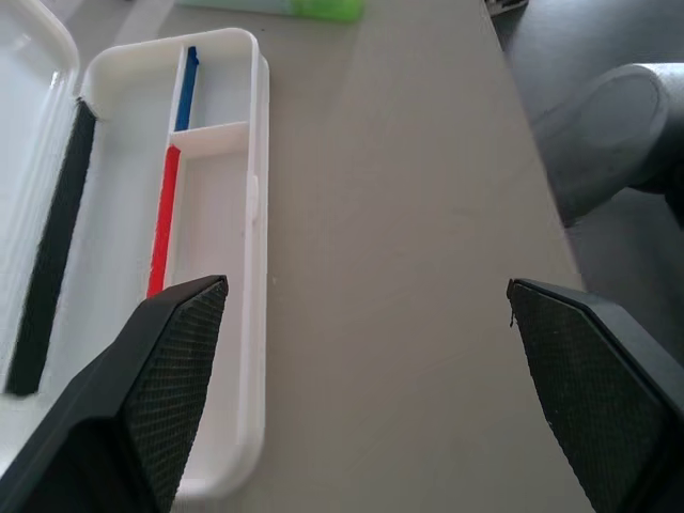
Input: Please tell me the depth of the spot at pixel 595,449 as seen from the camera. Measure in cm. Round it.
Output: 7 cm
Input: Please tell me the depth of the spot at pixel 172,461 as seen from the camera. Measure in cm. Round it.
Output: 7 cm
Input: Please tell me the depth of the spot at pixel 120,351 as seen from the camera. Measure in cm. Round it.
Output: 6 cm
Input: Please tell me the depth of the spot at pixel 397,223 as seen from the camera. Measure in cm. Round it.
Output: 18 cm
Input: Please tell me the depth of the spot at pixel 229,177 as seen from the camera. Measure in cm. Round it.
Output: 20 cm
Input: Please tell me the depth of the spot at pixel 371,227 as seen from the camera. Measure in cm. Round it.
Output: 18 cm
